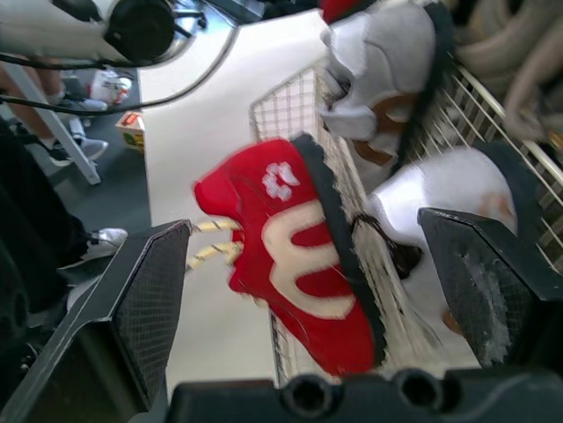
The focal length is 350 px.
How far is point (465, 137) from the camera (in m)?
0.22
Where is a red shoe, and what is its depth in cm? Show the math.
Position in the image: (297, 263)
Edge pixels: (231, 288), (351, 242)
Size in the image = sqrt((351 - 231)^2 + (288 - 242)^2) = 129 px
Physical size: about 6.7 cm
Depth = focal length * physical size / size in the image = 350 * 6.7 / 129 = 18.2 cm
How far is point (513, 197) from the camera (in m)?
0.14
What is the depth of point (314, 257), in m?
0.17
